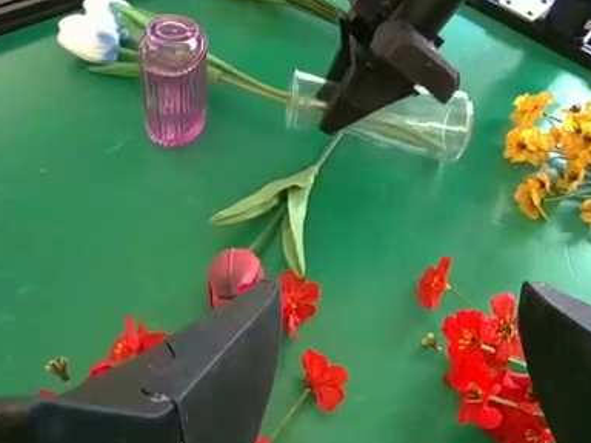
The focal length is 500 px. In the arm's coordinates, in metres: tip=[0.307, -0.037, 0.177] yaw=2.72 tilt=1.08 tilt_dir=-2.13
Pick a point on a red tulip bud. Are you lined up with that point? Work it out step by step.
Red tulip bud: at (236, 274)
Going straight down, the gripper lands: below the picture
Error right in the picture: about -0.032 m
Error up in the picture: about 0.113 m
Picture right, in the arm's axes = (cos(yaw), sin(yaw)) = (cos(2.72), sin(2.72)) = (-0.912, 0.409)
Picture up, in the arm's axes = (-sin(yaw), cos(yaw)) = (-0.409, -0.912)
Move = error right * picture right + error up * picture up = -0.032 * (-0.912, 0.409) + 0.113 * (-0.409, -0.912) = (-0.017, -0.116) m
Target = tip + move = (0.307, -0.037) + (-0.017, -0.116) = (0.290, -0.153) m
Length of the move = sqrt((-0.017)^2 + (-0.116)^2) = 0.117 m
Lined up (within 0.02 m)? 0.117 >= 0.02, so no
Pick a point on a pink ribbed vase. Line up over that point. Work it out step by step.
Pink ribbed vase: at (170, 79)
Going straight down, the gripper lands: below the picture
Error right in the picture: about -0.098 m
Error up in the picture: about 0.239 m
Picture right, in the arm's axes = (cos(yaw), sin(yaw)) = (cos(2.72), sin(2.72)) = (-0.912, 0.409)
Picture up, in the arm's axes = (-sin(yaw), cos(yaw)) = (-0.409, -0.912)
Move = error right * picture right + error up * picture up = -0.098 * (-0.912, 0.409) + 0.239 * (-0.409, -0.912) = (-0.008, -0.258) m
Target = tip + move = (0.307, -0.037) + (-0.008, -0.258) = (0.299, -0.295) m
Length of the move = sqrt((-0.008)^2 + (-0.258)^2) = 0.258 m
Lined up before moving (within 0.02 m)? 0.258 >= 0.02, so no
